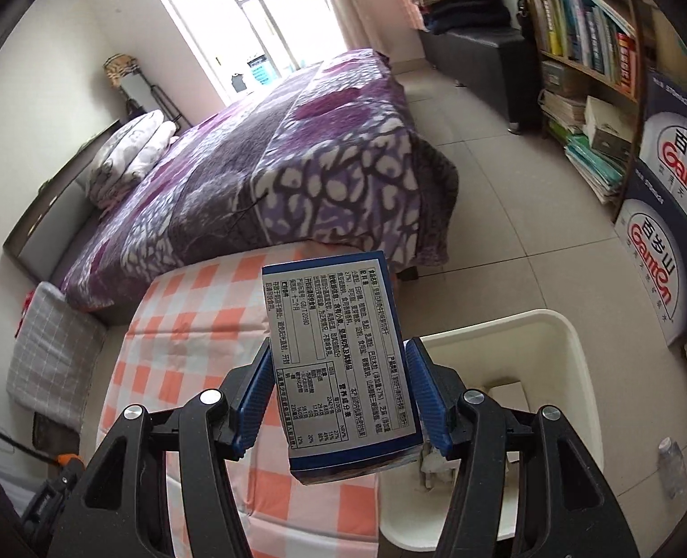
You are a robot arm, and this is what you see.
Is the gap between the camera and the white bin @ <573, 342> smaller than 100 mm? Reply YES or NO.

NO.

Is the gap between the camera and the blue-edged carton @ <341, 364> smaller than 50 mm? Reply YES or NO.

NO.

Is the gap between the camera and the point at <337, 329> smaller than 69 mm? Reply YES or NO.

NO.

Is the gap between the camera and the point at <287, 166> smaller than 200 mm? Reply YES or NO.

NO.

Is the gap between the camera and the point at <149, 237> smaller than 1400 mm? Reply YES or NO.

YES.

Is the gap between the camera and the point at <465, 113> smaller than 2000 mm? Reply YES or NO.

YES.

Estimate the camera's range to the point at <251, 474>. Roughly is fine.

250 mm.

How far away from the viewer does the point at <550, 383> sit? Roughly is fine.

259 mm.

